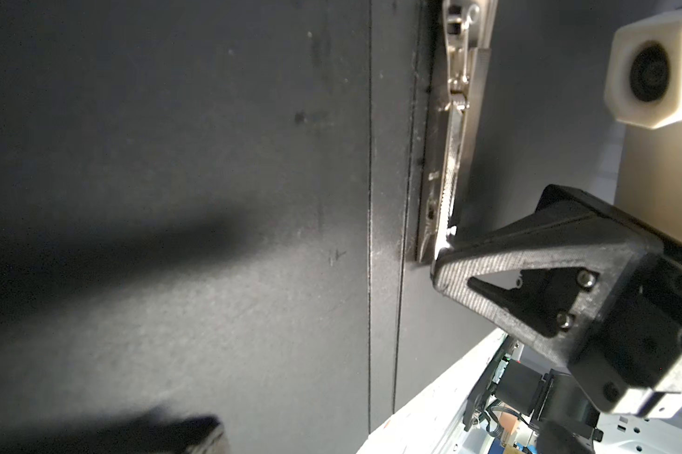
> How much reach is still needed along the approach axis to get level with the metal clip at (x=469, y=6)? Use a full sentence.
The forward offset of the metal clip at (x=469, y=6) from the gripper's fingertips along the tool axis is 2.6 inches.
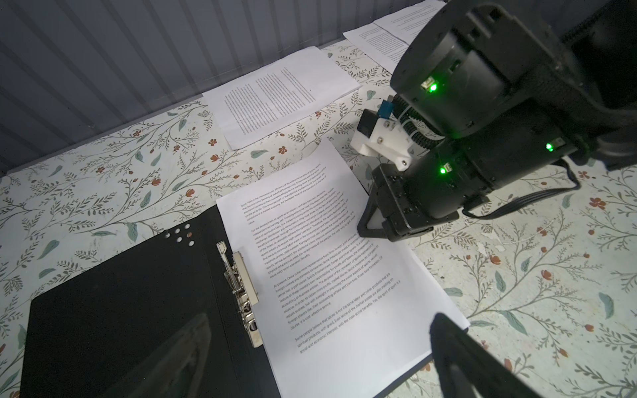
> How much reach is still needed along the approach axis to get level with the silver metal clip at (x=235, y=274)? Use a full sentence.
The forward offset of the silver metal clip at (x=235, y=274) from the gripper's fingertips along the tool axis is 6.5 inches.
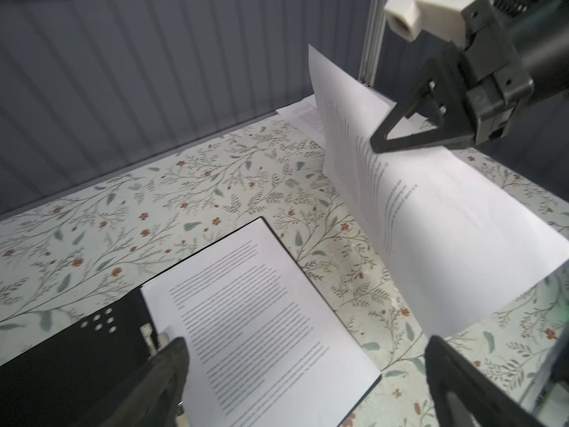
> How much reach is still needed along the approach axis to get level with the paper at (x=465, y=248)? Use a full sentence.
The forward offset of the paper at (x=465, y=248) from the gripper's fingertips along the tool axis is 3.4 inches.
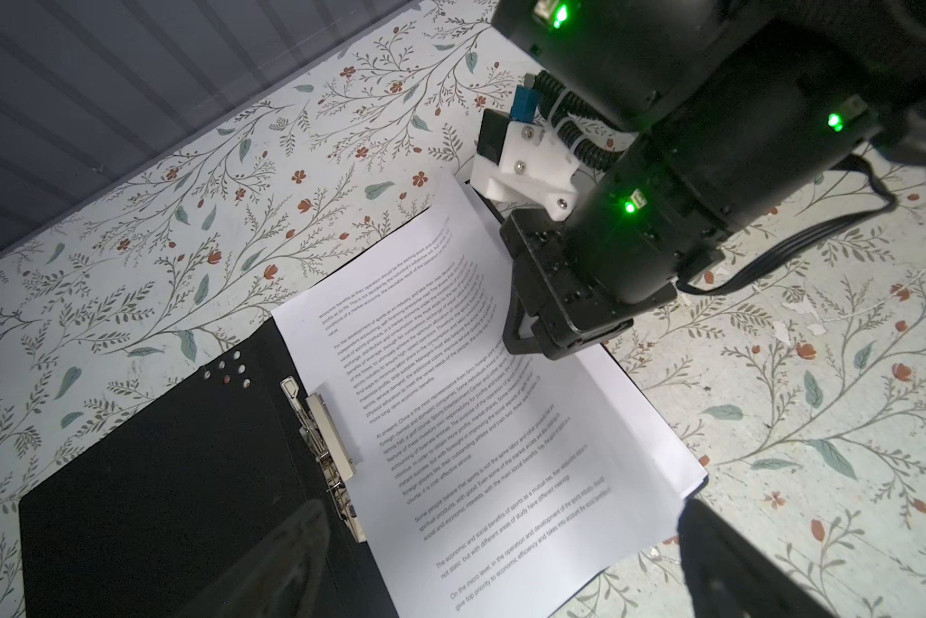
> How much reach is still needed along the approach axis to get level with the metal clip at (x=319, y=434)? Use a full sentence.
The forward offset of the metal clip at (x=319, y=434) from the gripper's fingertips along the tool axis is 6.1 inches.
